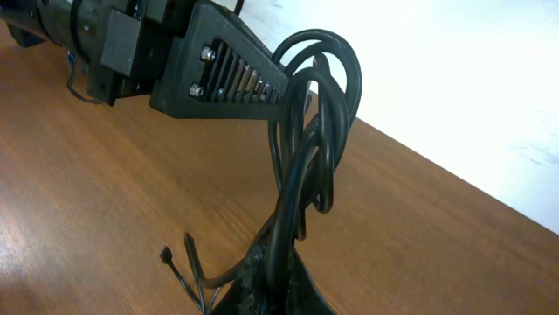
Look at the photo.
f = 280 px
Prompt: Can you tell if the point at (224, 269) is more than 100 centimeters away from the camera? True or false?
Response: False

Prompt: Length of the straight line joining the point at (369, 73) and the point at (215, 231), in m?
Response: 0.457 meters

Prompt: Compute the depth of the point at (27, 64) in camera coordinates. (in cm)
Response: 71.8 centimeters

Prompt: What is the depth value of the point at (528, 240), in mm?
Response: 522 millimeters

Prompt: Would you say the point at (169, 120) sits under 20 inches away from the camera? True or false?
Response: False

